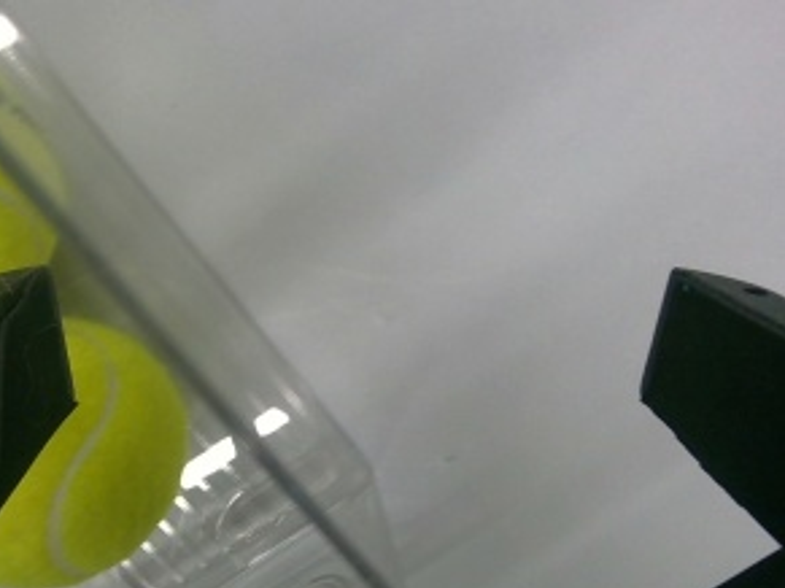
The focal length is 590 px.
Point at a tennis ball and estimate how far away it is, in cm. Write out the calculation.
Location: (87, 505)
Endpoints: (48, 585), (144, 348)
Size in pixels = sqrt((144 - 48)^2 + (585 - 348)^2) = 256 px
Actual size: about 5.8 cm
Distance = focal length * actual size / size in pixels = 590 * 5.8 / 256 = 13.4 cm
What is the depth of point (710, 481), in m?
0.210
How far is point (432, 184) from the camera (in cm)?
17.4
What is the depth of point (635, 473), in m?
0.207
